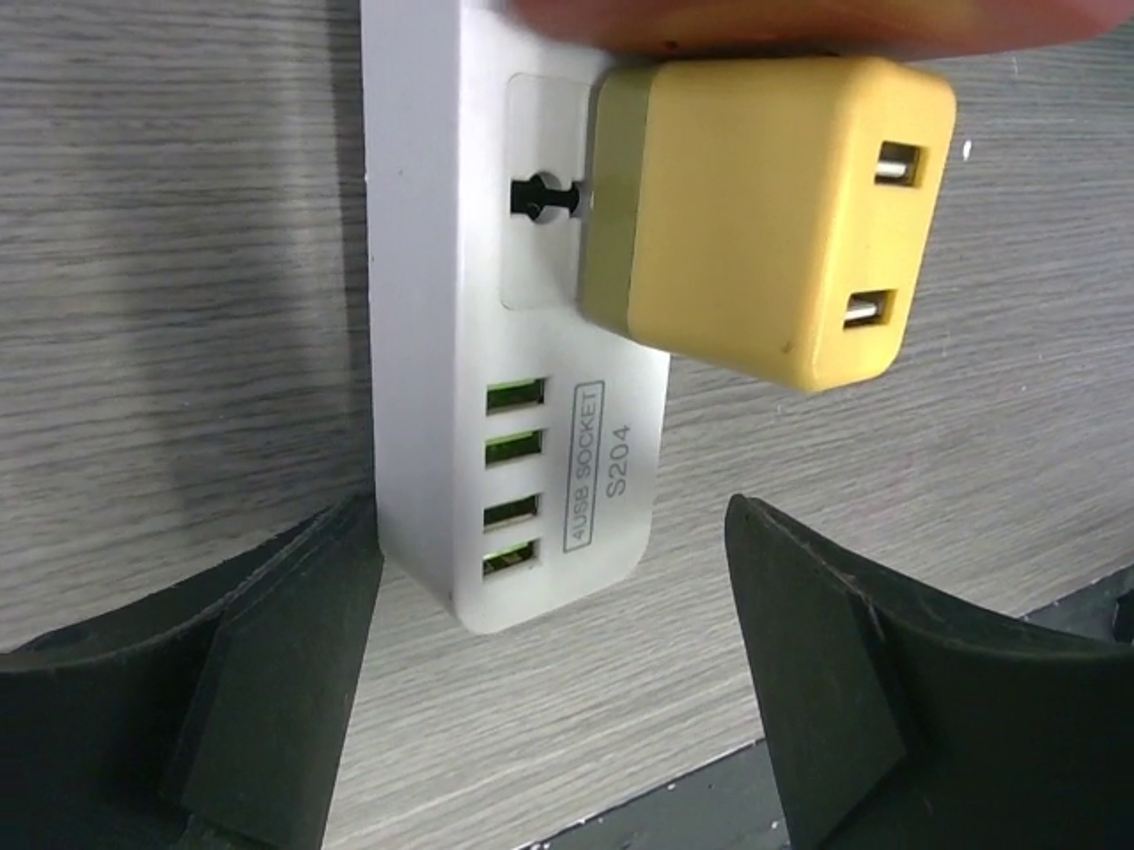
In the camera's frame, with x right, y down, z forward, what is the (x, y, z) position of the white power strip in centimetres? (-0.9, 1.3, 12.3)
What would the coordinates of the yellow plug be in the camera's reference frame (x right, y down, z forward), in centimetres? (2.5, -3.0, 8.6)
